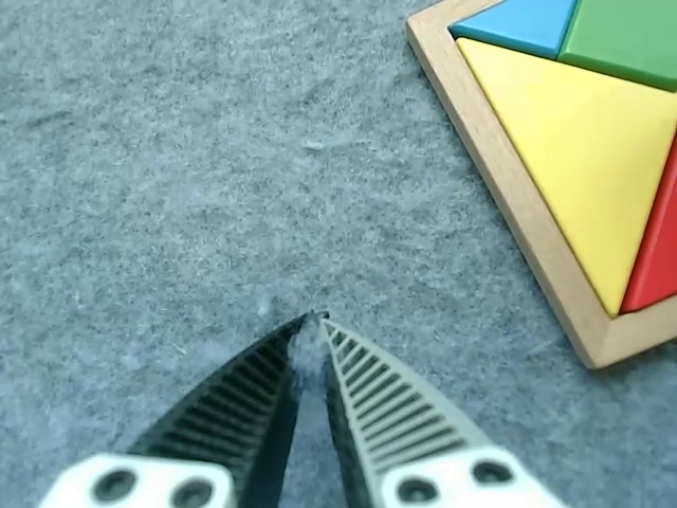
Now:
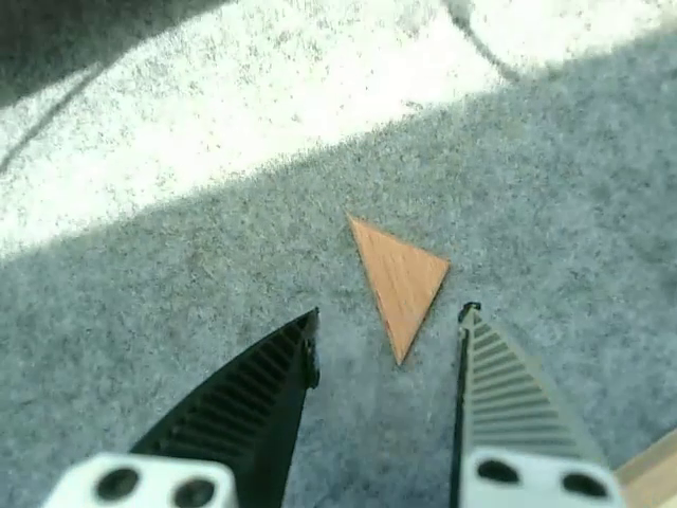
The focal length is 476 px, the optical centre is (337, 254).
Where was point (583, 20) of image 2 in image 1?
out of view
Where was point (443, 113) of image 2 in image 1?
out of view
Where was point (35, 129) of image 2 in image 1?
out of view
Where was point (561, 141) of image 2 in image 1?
out of view
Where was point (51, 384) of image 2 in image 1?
out of view
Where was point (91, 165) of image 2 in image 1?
out of view
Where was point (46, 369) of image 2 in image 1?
out of view
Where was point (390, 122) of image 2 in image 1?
out of view
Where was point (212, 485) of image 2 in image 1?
on the gripper
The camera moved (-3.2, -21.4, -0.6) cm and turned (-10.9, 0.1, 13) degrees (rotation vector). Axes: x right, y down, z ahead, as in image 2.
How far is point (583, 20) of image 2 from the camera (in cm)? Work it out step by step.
In image 1: out of view, so can't triangulate
Depth ≈ 14.7 cm
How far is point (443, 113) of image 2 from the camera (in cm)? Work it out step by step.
In image 1: out of view, so can't triangulate
Depth ≈ 15.4 cm
